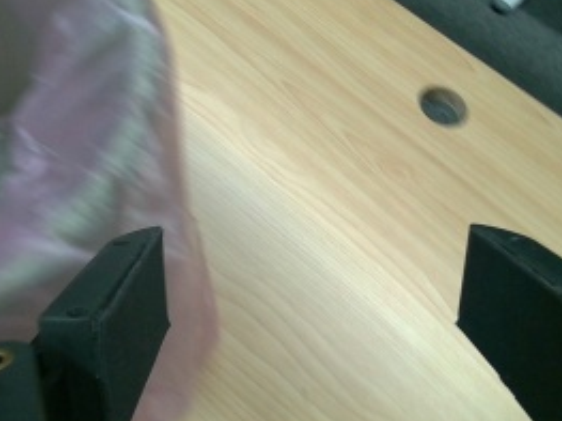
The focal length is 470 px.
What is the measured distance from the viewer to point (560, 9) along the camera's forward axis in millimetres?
1641

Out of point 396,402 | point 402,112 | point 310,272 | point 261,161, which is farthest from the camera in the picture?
point 402,112

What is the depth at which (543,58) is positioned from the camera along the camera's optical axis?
151.1cm

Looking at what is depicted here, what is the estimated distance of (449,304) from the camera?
35.9cm

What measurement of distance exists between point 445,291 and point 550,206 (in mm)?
142

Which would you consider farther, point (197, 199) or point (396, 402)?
point (197, 199)

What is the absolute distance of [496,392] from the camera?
0.334 metres

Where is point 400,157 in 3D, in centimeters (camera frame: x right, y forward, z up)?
(10.6, 41.6, 4.7)

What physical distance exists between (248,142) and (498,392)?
0.274 metres

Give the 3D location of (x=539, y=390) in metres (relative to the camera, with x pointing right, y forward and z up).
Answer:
(0.043, 0.076, -0.030)

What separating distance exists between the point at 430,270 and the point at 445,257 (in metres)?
0.019

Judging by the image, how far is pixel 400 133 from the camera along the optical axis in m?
0.429

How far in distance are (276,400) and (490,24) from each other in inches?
63.12

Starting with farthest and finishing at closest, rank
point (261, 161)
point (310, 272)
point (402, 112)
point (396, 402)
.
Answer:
point (402, 112), point (261, 161), point (310, 272), point (396, 402)

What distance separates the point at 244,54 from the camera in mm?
444

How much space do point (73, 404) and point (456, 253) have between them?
359mm

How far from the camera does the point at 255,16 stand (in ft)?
1.538

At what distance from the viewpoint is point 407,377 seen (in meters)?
0.329

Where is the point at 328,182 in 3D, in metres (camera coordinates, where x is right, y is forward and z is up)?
(0.039, 0.393, 0.023)

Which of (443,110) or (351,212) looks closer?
(351,212)

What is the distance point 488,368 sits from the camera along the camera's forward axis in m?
0.341

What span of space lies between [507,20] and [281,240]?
1571 mm

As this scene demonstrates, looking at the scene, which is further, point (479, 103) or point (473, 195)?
point (479, 103)
